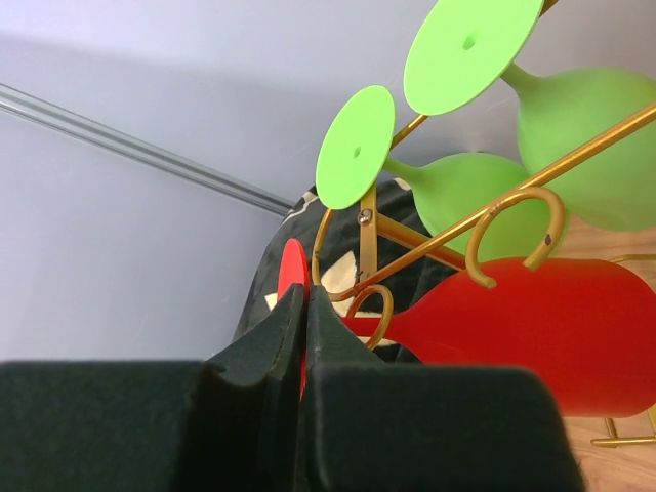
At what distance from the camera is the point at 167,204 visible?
750 millimetres

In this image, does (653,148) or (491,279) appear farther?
(653,148)

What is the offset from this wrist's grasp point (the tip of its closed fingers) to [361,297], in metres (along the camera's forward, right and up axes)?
(0.043, 0.024, -0.007)

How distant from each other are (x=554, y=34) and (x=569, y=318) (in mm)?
278

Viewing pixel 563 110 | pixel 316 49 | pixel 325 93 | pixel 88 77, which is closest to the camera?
pixel 563 110

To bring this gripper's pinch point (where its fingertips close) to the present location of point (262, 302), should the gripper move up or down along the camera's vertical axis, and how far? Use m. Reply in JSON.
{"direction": "down", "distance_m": 0.057}

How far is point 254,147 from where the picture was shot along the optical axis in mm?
641

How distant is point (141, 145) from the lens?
2.329 feet

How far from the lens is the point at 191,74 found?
1.612ft

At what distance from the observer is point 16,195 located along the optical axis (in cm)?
63.3

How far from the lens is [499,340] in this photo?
0.169 m

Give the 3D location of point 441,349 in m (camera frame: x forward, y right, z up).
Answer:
(0.174, 0.051, -0.046)

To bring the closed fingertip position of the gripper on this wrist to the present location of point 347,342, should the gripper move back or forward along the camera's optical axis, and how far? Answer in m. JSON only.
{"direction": "back", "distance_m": 0.059}

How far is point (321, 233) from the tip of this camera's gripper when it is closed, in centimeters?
10.7

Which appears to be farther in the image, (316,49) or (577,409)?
(316,49)

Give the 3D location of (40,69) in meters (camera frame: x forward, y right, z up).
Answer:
(0.554, -0.400, 0.245)

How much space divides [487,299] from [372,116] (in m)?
0.118

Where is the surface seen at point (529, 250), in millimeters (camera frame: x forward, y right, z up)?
(277, 143, -5)

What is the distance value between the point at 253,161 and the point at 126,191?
240 millimetres

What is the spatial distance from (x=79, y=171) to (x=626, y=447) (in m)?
0.824

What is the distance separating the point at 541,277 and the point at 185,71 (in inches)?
18.45

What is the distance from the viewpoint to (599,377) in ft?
0.558

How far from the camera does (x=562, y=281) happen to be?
0.181m

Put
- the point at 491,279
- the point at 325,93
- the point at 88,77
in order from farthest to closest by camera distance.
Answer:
the point at 88,77
the point at 325,93
the point at 491,279

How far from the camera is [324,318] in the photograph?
107 mm

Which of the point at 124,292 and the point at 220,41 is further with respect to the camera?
the point at 124,292

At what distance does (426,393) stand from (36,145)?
806 millimetres
